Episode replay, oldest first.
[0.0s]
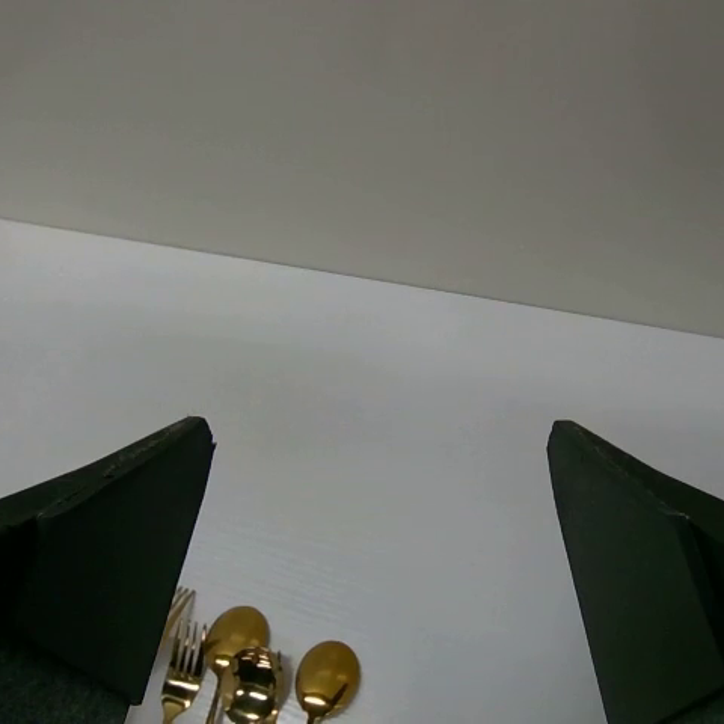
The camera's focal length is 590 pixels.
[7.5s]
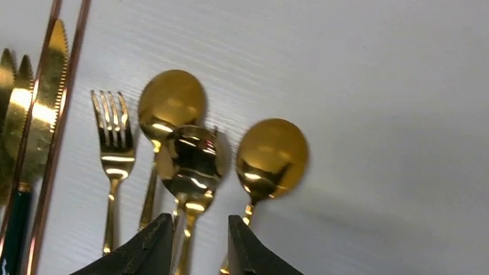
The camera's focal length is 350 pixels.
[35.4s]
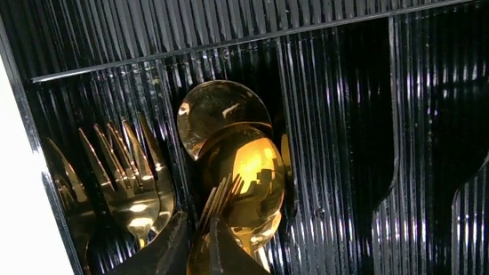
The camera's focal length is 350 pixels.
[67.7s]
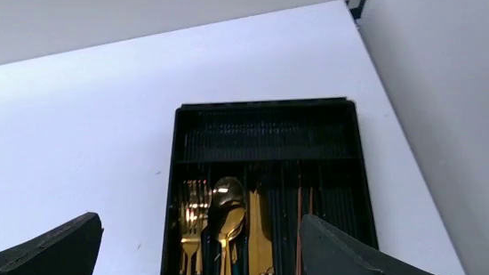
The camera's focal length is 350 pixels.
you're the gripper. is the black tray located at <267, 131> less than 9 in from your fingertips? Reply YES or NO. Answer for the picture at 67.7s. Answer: NO.
